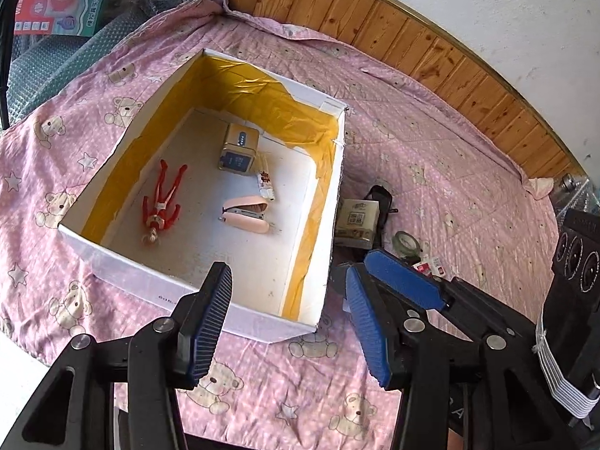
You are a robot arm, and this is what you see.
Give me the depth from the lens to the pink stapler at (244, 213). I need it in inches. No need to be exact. 14 inches
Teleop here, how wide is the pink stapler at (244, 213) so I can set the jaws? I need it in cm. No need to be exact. 5 centimeters
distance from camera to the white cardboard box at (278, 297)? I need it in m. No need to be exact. 0.33 meters
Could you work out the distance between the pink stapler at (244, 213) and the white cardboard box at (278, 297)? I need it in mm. 112 millimeters
